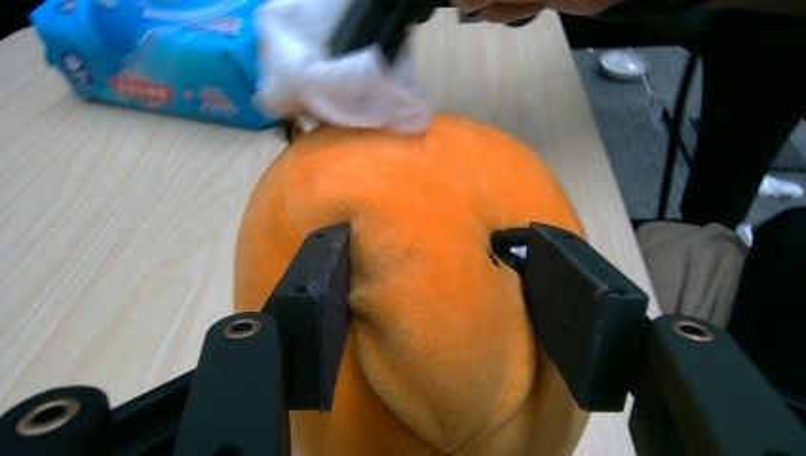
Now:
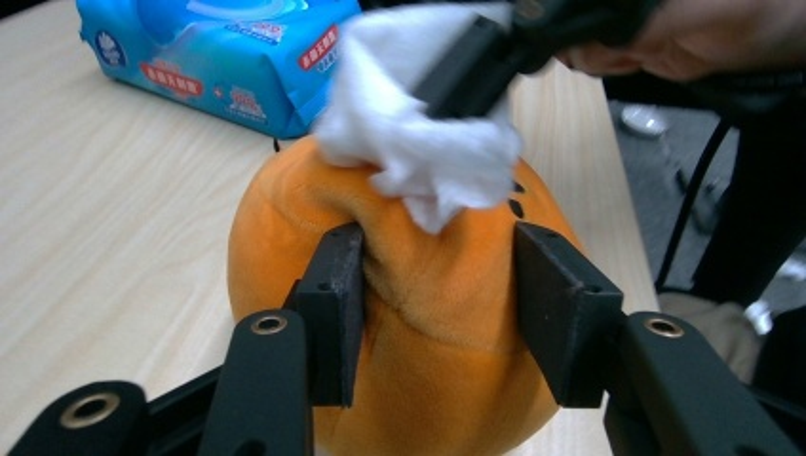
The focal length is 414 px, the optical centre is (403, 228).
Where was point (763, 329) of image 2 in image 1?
[747, 244]
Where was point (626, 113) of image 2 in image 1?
[604, 60]
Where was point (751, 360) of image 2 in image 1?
[736, 271]
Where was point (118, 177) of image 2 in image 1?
[107, 190]
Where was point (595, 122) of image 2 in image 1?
[559, 67]
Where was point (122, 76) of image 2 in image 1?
[94, 95]
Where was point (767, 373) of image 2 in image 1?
[751, 280]
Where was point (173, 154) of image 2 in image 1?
[156, 161]
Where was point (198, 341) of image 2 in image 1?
[205, 324]
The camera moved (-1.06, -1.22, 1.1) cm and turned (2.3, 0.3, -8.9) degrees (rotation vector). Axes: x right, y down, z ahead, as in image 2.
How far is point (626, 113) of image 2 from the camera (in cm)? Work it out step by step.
In image 1: (604, 60)
Lens distortion: small
Without the rotation = (604, 60) rotated by (-2.3, -0.3, 8.9) degrees = (620, 112)
Parallax in x = 620 - 626 = -6 px, too small to triangulate
Estimated depth: about 148.8 cm
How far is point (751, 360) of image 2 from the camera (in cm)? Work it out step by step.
In image 1: (736, 271)
Lens distortion: small
Without the rotation = (736, 271) rotated by (-2.3, -0.3, 8.9) degrees = (723, 339)
Parallax in x = 723 - 751 = -28 px
Pixels from centre = 723 - 403 = 320 px
Depth = (focal length * move right - pixels from centre * move ahead) / parallax = (414 * (-1.06) - 320 * 1.1) / (-28) = (-438.84 - 352) / (-28) = -790.84 / (-28) = 28.2 cm
